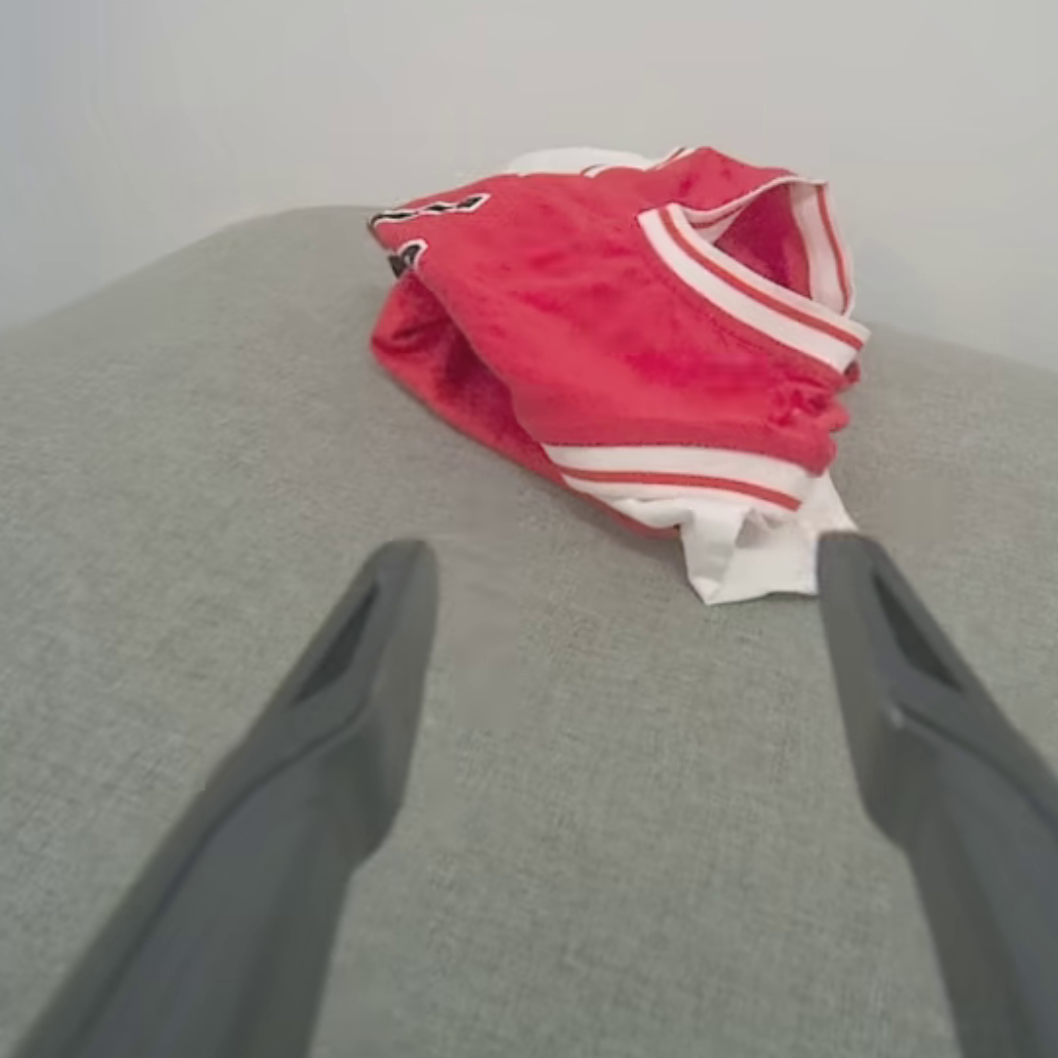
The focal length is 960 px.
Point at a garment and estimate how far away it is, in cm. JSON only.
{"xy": [623, 332], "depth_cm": 31.9}
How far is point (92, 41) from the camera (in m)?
0.696
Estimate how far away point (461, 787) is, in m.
0.232
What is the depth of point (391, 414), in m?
0.353
